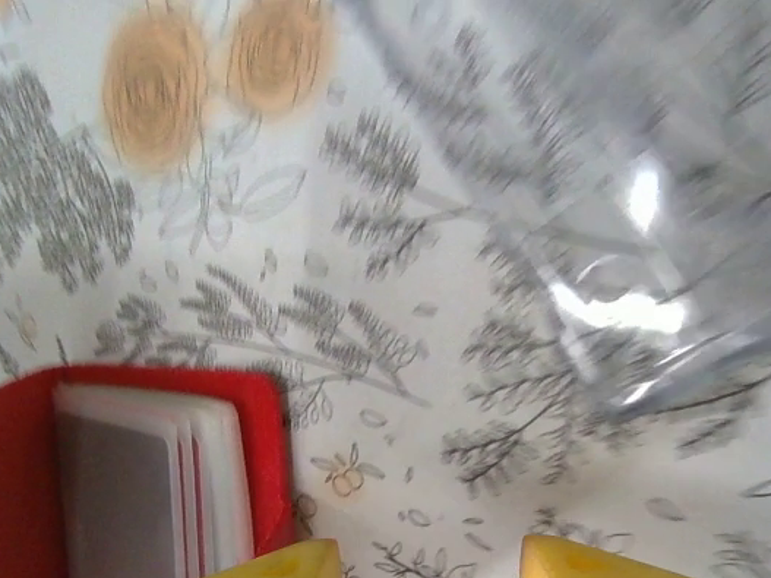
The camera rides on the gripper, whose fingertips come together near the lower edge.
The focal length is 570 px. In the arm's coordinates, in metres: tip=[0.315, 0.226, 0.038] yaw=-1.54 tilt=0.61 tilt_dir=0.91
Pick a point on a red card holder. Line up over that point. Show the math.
Red card holder: pixel (8, 549)
Where the gripper would land: (489, 515)
Offset right in the image ≈ -0.110 m
Offset up in the image ≈ -0.015 m
Image right, in the arm's axes = (cos(yaw), sin(yaw)) = (cos(-1.54), sin(-1.54)) = (0.031, -1.000)
Image up, in the arm's axes = (-sin(yaw), cos(yaw)) = (1.000, 0.031)
Move = offset right · image right + offset up · image up = -0.110 · (0.031, -1.000) + (-0.015) · (1.000, 0.031) = (-0.018, 0.110) m
New position = tip + move = (0.315, 0.226) + (-0.018, 0.110) = (0.297, 0.336) m
Distance to move = √((-0.018)² + 0.110²) = 0.111 m
Lined up before the move (within 0.02 m)? 0.111 ≥ 0.02, so no
